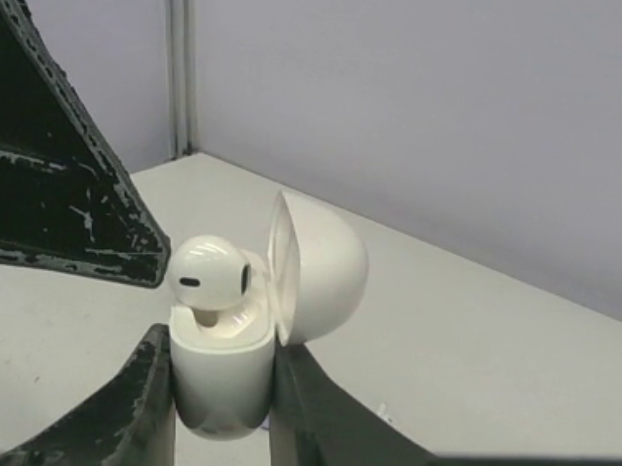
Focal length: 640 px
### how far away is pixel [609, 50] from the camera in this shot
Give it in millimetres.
Around 579 mm.

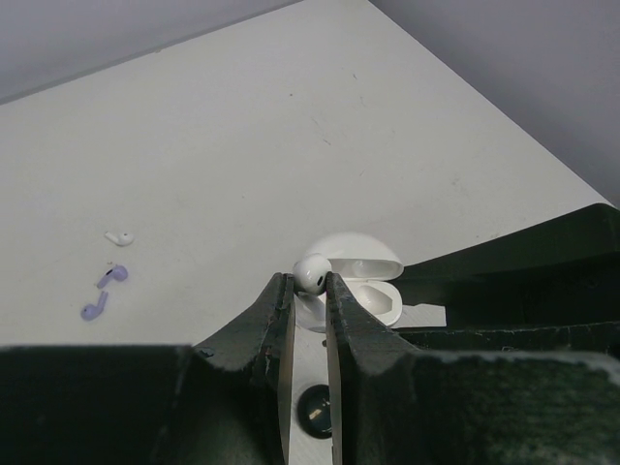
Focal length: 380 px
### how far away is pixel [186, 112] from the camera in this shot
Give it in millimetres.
Around 534 mm.

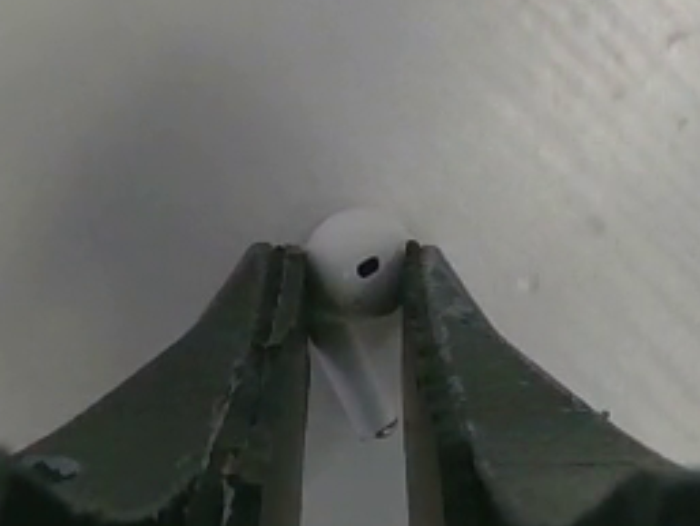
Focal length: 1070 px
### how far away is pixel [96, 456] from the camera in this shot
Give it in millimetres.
Around 78 mm.

